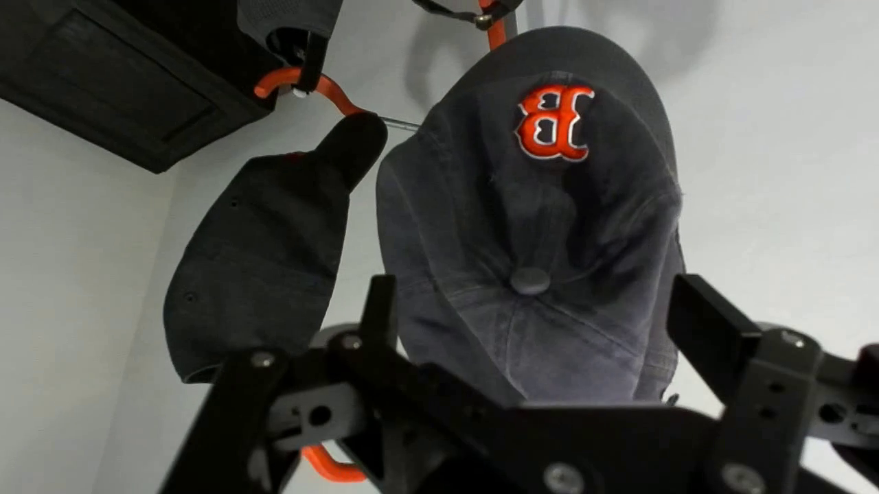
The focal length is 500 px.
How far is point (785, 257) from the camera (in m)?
0.57
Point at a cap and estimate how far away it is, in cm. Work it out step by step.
Position in the image: (248, 293)
Endpoints: (203, 221), (337, 268)
Apparent size = √((337 - 203)² + (268 - 221)²) = 142 px
Real size ≈ 9.7 cm
Distance = focal length × real size / apparent size = 500 × 9.7 / 142 = 34.2 cm
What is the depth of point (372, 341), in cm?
11.8
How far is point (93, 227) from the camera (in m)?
1.36
